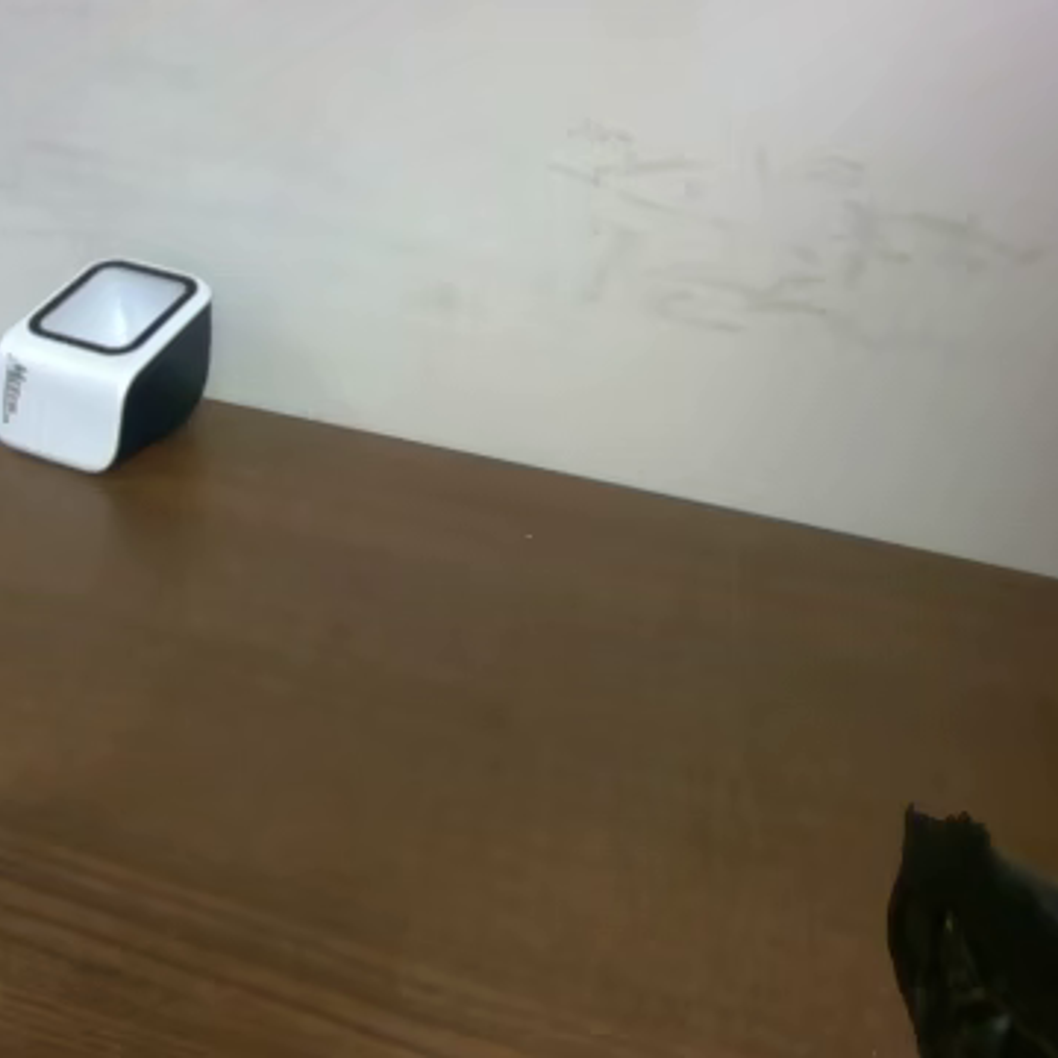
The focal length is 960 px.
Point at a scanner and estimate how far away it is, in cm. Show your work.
Pixel: (101, 365)
Edge pixels: (0, 339), (205, 390)
Size in pixels = sqrt((205 - 0)^2 + (390 - 339)^2) = 211 px
True size ≈ 12.4 cm
Depth = focal length * true size / size in pixels = 960 * 12.4 / 211 = 56.4 cm
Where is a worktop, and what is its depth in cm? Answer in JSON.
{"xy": [492, 677], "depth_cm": 42.4}
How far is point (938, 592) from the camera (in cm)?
55.9
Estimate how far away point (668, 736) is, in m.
0.41
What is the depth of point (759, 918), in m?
0.32
